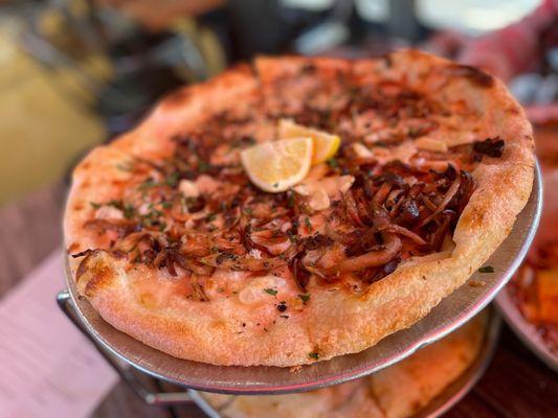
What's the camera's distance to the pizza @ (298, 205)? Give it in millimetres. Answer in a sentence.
The pizza @ (298, 205) sits 475 millimetres from the camera.
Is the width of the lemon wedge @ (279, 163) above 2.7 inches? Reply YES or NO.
NO.
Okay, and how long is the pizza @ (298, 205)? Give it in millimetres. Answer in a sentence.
Taking its longest dimension, the pizza @ (298, 205) measures about 287 millimetres.
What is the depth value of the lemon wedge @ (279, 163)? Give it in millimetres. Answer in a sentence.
The estimated depth of the lemon wedge @ (279, 163) from the camera is 498 millimetres.
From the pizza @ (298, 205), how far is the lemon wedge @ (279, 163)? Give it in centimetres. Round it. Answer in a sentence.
The vector from the pizza @ (298, 205) to the lemon wedge @ (279, 163) has a length of 4 centimetres.
